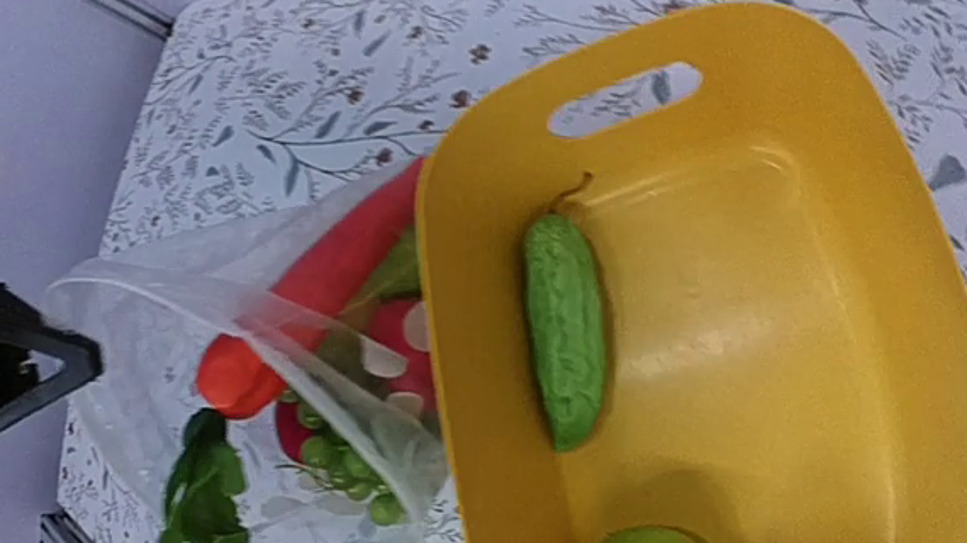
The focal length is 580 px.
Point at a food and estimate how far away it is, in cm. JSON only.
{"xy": [565, 314], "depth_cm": 29.5}
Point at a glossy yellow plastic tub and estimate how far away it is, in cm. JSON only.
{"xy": [784, 421], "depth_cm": 26.0}
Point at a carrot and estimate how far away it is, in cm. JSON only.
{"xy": [238, 386], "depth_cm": 25.3}
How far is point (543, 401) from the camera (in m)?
0.32
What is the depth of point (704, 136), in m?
0.29
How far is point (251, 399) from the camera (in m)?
0.26
